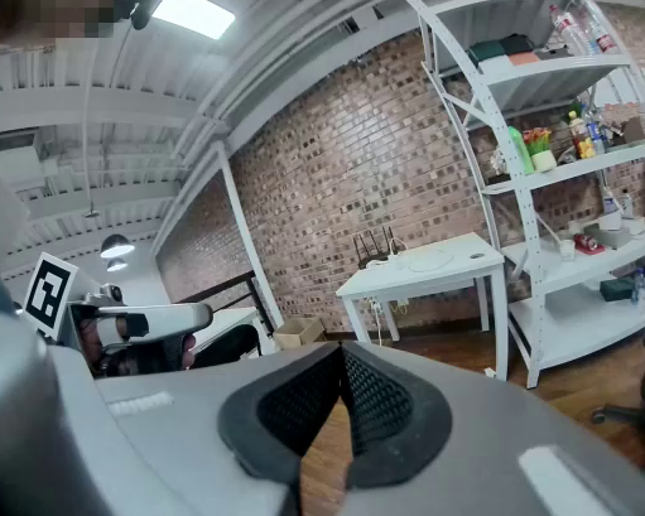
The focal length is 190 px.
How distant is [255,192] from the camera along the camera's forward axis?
195.3 cm

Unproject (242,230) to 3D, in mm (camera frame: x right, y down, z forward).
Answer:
(-853, -290, 1980)

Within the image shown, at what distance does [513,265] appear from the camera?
0.88 metres

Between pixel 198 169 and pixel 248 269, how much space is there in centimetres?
149.5

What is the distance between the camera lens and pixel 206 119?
60.97 inches

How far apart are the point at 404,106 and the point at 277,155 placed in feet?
3.90

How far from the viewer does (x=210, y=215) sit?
2.59 metres

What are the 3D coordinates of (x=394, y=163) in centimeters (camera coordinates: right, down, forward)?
(48.8, -65.9, 116.9)

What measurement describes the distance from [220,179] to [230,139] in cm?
54.2

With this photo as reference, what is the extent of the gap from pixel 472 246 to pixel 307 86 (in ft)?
5.76

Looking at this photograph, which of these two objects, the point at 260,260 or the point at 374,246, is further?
the point at 260,260

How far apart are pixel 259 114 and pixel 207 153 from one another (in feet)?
2.79

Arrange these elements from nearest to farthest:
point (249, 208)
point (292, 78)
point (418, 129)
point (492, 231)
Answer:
point (492, 231) → point (418, 129) → point (292, 78) → point (249, 208)

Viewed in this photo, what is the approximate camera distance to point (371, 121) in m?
1.15

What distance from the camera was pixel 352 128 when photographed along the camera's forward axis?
1.24 m

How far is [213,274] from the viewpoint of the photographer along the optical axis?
9.822 feet

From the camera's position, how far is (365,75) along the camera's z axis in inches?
41.10

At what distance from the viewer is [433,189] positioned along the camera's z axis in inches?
42.73

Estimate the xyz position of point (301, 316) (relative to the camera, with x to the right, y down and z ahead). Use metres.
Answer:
(-0.248, 0.653, 2.115)

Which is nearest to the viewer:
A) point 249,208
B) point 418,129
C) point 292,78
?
point 418,129

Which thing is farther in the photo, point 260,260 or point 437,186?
point 260,260

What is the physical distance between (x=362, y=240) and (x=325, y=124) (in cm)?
99.4

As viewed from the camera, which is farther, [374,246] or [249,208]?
[249,208]
